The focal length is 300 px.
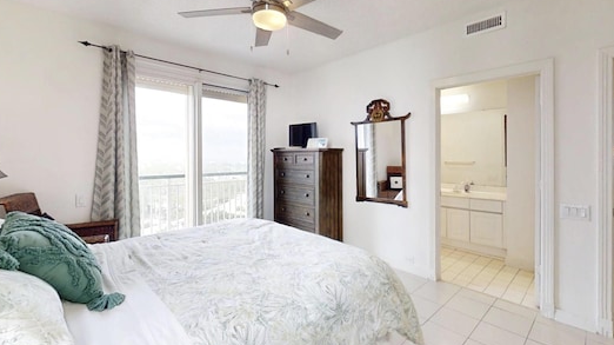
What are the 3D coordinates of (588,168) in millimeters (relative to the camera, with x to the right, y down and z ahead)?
(2148, -29, 2145)

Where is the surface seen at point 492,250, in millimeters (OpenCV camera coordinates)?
(2400, 993, 3757)

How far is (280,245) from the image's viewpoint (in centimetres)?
202

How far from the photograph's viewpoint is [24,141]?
2.74 m

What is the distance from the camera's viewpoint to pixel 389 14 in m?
2.68

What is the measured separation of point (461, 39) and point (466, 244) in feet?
8.83

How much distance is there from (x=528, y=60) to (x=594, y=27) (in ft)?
1.44

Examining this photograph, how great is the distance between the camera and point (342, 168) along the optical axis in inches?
161

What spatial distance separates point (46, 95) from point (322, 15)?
105 inches

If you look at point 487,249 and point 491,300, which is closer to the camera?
point 491,300

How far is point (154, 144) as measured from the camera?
356 centimetres

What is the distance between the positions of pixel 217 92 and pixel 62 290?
3163 millimetres

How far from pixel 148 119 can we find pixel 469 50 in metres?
3.54

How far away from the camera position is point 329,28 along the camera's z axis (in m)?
2.13

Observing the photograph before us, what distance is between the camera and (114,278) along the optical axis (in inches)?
60.9

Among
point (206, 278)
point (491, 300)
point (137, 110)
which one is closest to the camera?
point (206, 278)

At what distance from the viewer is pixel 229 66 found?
4.03 meters

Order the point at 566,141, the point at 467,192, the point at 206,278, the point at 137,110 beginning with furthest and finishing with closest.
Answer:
the point at 467,192 > the point at 137,110 > the point at 566,141 > the point at 206,278

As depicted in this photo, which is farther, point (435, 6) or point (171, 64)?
point (171, 64)

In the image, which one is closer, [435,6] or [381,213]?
[435,6]

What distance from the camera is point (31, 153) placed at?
278cm

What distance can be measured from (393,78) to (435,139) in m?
0.91

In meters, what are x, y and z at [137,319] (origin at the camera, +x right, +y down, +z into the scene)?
(-0.62, 0.53, 1.15)
